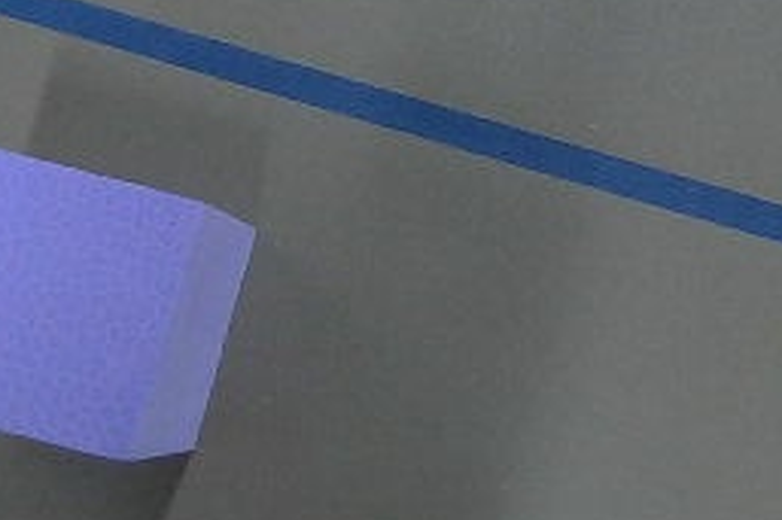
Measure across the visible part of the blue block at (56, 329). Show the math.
Actual size ≈ 6.0 cm
Edges: (27, 436), (98, 178)
Size in the image = √((98 - 27)² + (436 - 178)²) = 268 px
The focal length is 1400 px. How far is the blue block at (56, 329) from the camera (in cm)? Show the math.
Depth = focal length × actual size / size in the image = 1400 × 6.0 / 268 = 31.3 cm
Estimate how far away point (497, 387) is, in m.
0.379
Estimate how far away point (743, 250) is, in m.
0.387
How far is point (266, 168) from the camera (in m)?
0.384
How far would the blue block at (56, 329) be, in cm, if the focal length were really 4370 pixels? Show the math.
Depth = focal length × actual size / size in the image = 4370 × 6.0 / 268 = 97.8 cm
